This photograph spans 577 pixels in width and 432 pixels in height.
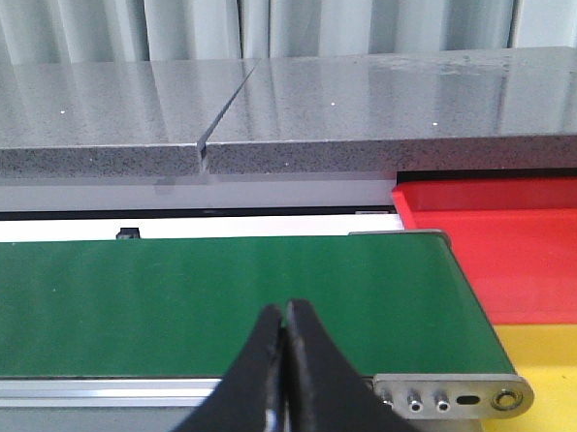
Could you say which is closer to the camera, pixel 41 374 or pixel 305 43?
pixel 41 374

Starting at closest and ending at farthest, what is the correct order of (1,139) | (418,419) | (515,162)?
(418,419) → (515,162) → (1,139)

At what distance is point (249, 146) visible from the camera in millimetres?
522

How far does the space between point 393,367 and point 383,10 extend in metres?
1.004

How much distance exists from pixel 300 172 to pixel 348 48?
676 mm

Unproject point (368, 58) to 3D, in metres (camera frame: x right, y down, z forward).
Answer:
(0.169, -0.332, 1.009)

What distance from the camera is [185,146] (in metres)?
0.520

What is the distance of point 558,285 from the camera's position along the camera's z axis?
431mm

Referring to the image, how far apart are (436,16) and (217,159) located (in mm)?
760

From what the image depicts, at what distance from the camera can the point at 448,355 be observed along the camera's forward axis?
0.862 feet

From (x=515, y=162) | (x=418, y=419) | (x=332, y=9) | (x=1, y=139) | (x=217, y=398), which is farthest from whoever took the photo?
(x=332, y=9)

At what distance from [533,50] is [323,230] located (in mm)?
757

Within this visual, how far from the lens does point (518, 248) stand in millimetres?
486

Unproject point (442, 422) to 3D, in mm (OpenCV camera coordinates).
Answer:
(83, 112, 263)

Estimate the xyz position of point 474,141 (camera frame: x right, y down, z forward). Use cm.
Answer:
(19.6, -7.8, 50.8)

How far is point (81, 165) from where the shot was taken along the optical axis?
53.8 centimetres

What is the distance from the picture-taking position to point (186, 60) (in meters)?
1.135

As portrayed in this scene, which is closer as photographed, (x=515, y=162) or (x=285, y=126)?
(x=515, y=162)

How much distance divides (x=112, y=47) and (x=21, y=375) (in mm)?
1045

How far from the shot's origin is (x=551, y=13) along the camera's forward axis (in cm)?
102.8

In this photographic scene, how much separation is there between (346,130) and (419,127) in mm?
82

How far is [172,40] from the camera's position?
1110 mm

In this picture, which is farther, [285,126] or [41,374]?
[285,126]
